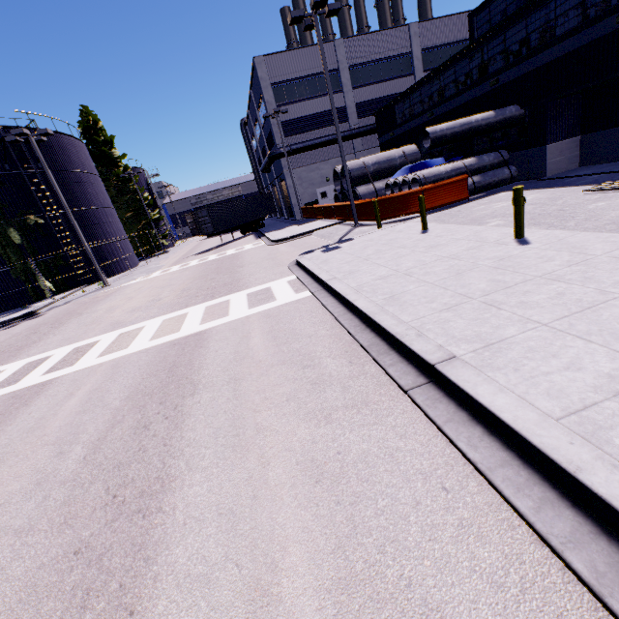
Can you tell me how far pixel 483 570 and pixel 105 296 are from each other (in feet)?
70.2

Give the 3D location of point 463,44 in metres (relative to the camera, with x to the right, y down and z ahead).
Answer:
(16.29, -28.04, 32.69)

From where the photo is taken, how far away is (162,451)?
4016mm

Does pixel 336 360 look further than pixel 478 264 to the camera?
No

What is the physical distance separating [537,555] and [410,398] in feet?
5.81

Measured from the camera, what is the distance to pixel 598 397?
8.99 feet

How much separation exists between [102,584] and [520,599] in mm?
3177

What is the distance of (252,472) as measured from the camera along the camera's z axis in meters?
3.31

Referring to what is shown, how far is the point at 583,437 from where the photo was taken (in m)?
2.44

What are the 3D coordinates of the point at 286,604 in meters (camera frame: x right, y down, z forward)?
(-0.16, 2.06, 2.15)

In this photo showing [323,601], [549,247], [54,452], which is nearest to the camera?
[323,601]

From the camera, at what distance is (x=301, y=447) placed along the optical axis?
3465mm

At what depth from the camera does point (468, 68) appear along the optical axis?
18469 mm

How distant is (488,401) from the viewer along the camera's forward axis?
9.80ft

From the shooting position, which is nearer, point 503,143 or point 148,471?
point 148,471

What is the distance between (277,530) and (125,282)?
23836 mm

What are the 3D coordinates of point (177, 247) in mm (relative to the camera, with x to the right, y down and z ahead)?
(-20262, -9574, 47500)

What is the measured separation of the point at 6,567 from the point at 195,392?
8.77 feet

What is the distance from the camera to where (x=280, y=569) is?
7.79ft

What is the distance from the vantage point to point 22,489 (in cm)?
402

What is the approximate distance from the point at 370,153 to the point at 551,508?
36.8m

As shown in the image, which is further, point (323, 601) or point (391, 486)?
point (391, 486)

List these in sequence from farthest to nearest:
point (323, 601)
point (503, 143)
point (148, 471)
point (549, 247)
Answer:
point (503, 143)
point (549, 247)
point (148, 471)
point (323, 601)
